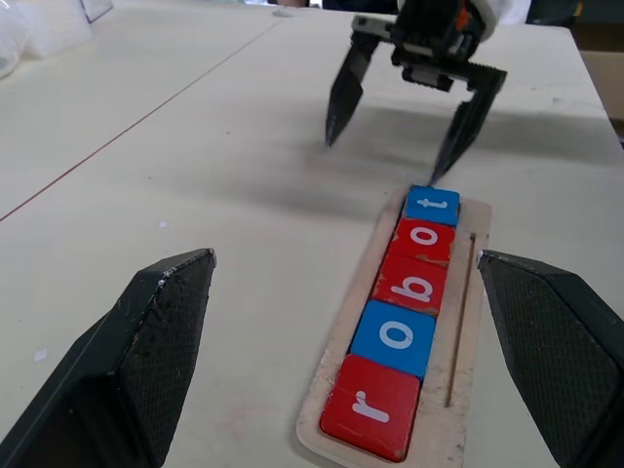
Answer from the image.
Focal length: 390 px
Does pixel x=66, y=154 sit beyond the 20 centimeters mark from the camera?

yes

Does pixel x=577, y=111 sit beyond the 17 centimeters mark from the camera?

yes

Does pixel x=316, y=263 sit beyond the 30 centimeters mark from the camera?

no

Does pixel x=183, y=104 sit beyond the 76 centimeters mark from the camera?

no

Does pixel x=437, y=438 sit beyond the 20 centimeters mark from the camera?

no

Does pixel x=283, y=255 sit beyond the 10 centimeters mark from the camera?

yes

